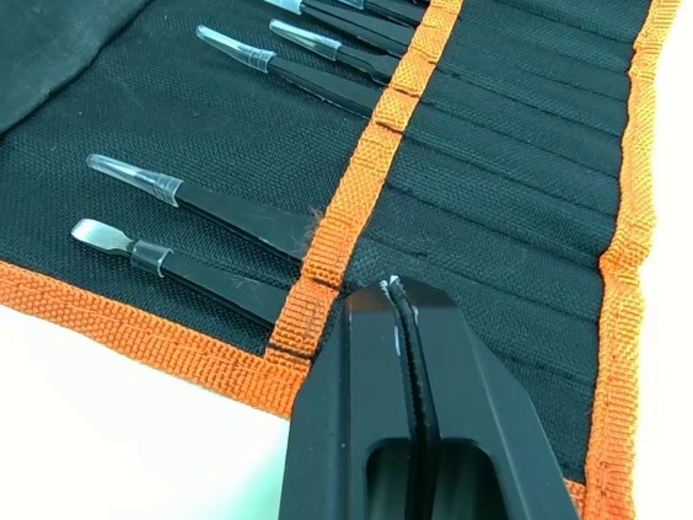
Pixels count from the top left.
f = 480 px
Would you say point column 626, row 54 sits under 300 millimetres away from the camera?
yes

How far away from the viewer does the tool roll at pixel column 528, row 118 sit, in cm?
13.3 centimetres

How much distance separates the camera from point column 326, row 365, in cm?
7.2 centimetres

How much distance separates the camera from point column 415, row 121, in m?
0.128 metres

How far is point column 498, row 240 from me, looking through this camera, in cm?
11.3 centimetres

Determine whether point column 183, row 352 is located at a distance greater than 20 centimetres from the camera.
no

